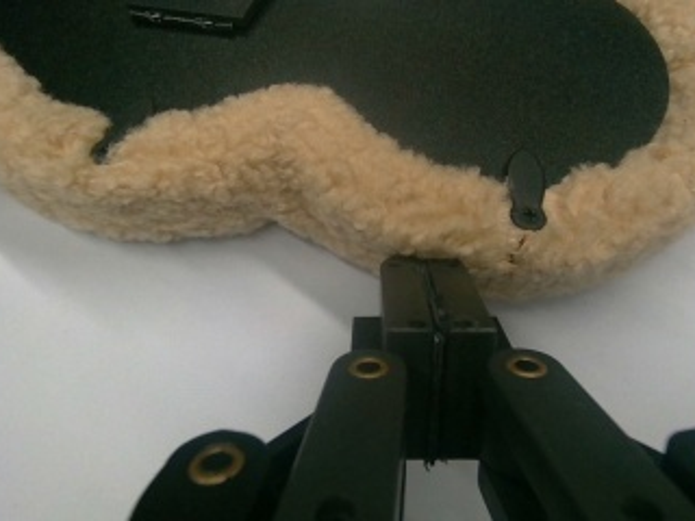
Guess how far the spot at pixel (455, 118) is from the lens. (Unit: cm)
About 9.8cm.
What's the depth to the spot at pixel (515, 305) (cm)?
About 10.3cm.
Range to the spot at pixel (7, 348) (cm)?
About 11.1cm.
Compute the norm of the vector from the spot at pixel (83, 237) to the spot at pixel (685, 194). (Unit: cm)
About 14.2cm.
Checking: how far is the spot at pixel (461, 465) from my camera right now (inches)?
About 3.3in.
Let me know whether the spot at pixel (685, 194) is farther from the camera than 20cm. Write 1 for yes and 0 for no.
0
